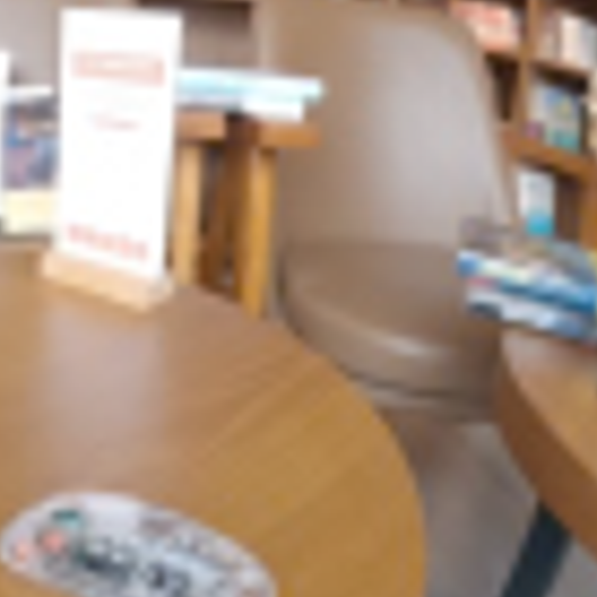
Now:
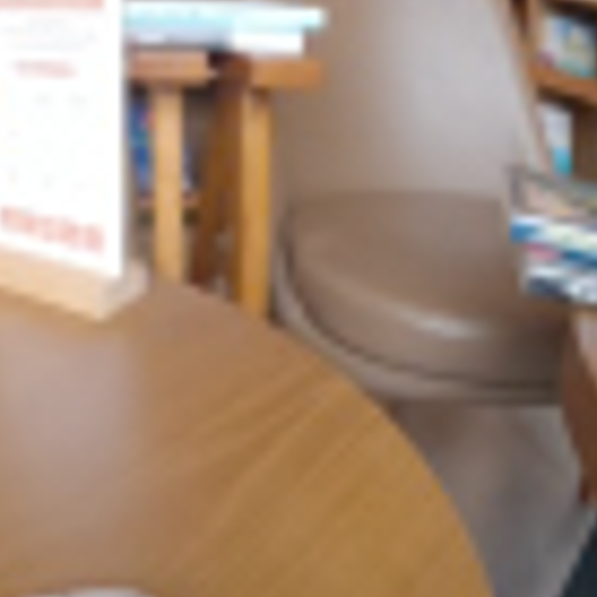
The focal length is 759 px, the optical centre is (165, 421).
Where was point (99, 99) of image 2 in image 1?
[153, 148]
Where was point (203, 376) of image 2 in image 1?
[219, 349]
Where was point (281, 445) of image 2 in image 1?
[273, 392]
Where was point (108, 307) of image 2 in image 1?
[148, 301]
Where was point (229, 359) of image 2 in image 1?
[237, 340]
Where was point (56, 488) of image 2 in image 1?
[121, 406]
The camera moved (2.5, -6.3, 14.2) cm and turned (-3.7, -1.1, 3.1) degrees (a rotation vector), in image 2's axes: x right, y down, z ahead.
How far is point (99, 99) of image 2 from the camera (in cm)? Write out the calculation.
Match in image 1: (153, 148)
Lens distortion: too large to triangulate
Estimated depth ≈ 36.4 cm
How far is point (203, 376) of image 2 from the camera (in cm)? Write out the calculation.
Match in image 1: (219, 349)
Lens distortion: small
Corrected for the turn = (219, 349) rotated by (3.7, 1.1, -3.1) degrees = (229, 296)
Disparity in y = 296 - 376 = -80 px
Pixels from centre = 296 - 421 = -125 px
Depth = (focal length · move down - pixels from centre · move ahead) / disparity = (759 · (-6.3) - (-125) · 14.2) / (-80) = (-4781.7 - (-1775)) / (-80) = -3006.7 / (-80) = 37.6 cm
